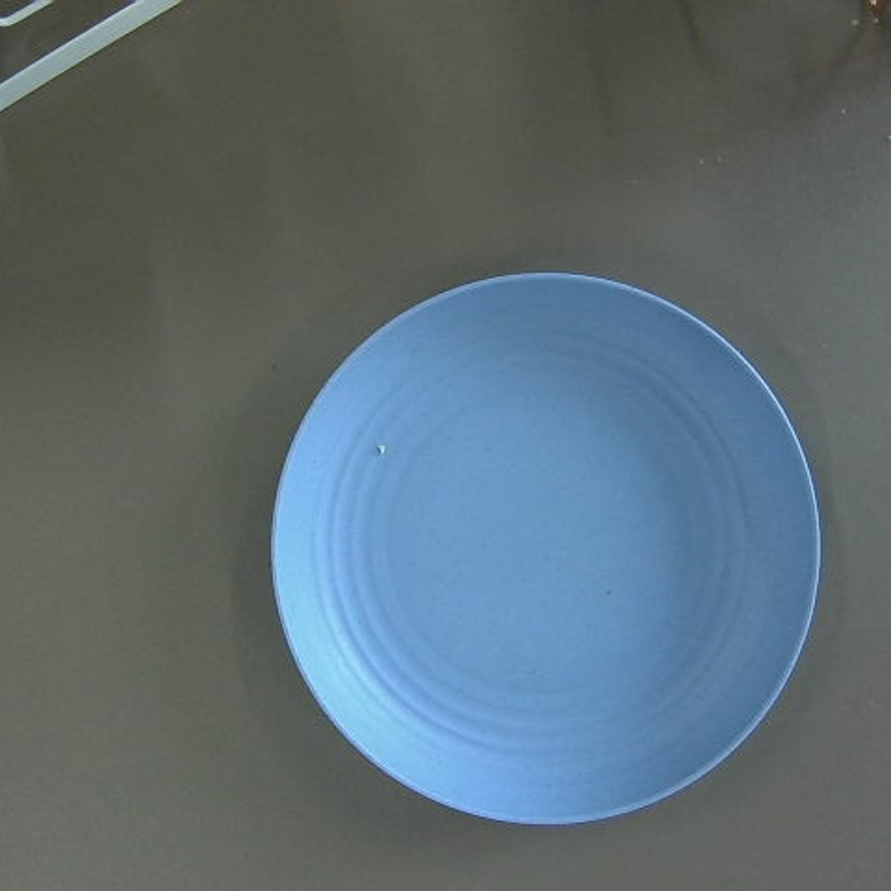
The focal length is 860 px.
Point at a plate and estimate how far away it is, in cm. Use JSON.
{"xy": [546, 546], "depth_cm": 37.7}
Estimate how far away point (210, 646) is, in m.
0.378
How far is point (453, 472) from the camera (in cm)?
37.8
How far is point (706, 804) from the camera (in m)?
0.374
